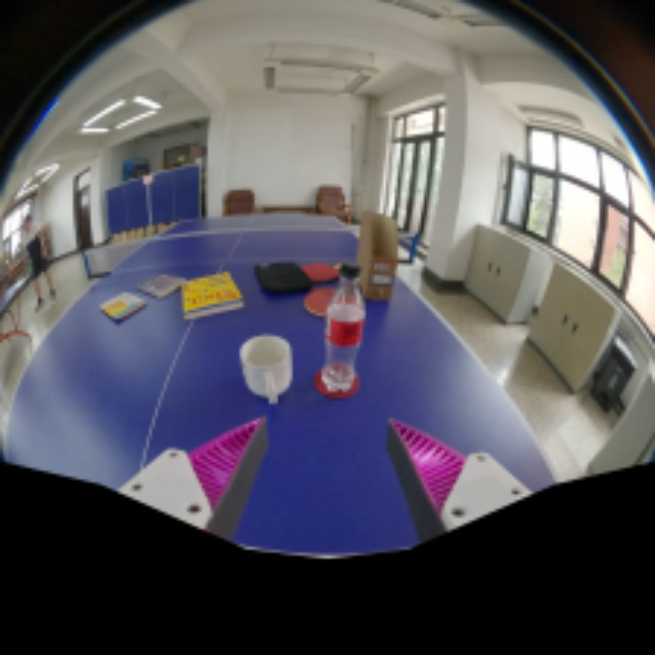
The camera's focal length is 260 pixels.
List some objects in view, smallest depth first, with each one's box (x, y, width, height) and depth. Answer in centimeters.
clear plastic bottle: [322, 263, 44, 129]; 39.3 cm
white mug: [240, 336, 52, 68]; 50.2 cm
small colorful book: [99, 292, 47, 30]; 68.7 cm
small colorful book: [181, 272, 62, 47]; 76.9 cm
red table tennis paddle: [304, 287, 32, 29]; 77.7 cm
brown cardboard box: [357, 213, 41, 88]; 79.4 cm
small colorful book: [137, 275, 50, 23]; 84.0 cm
red table tennis paddle: [301, 263, 38, 21]; 97.4 cm
gray metal cabinet: [465, 225, 85, 97]; 231.0 cm
blue folding partition: [105, 164, 97, 70]; 474.4 cm
brown armchair: [222, 190, 32, 26]; 511.7 cm
brown armchair: [316, 187, 38, 38]; 556.2 cm

